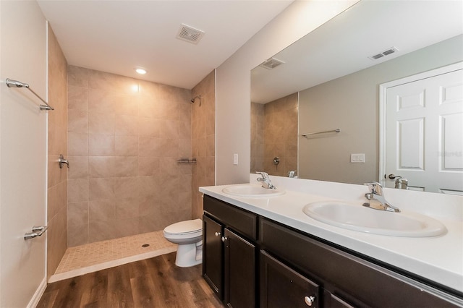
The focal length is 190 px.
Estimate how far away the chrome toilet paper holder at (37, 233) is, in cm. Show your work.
Opposite edges: (24, 235), (47, 228)
True span ≈ 17.0 cm
Span in pixels = √((47 - 24)² + (235 - 228)²) = 24 px
Distance from the camera = focal length × true span / span in pixels = 190 × 17.0 / 24 = 134.6 cm
